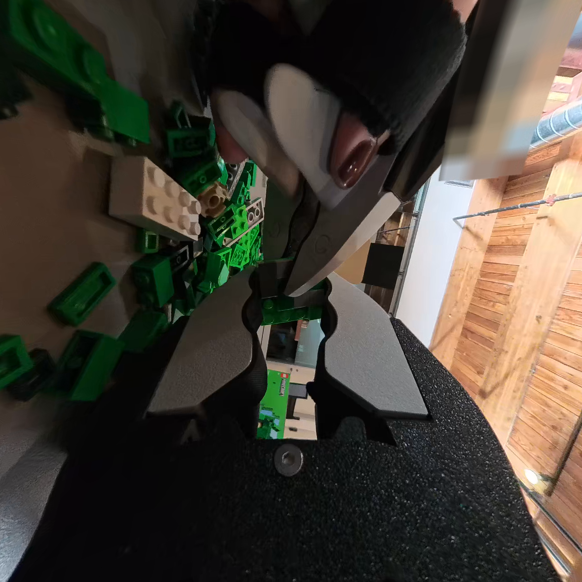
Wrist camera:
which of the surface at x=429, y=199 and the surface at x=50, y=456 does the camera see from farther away surface at x=429, y=199
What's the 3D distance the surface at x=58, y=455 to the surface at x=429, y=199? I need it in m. 4.43
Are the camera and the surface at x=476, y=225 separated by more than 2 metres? yes
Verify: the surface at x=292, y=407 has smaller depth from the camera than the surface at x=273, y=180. no
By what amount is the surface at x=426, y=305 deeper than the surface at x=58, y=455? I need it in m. 3.85
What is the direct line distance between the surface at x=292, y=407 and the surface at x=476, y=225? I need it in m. 3.75
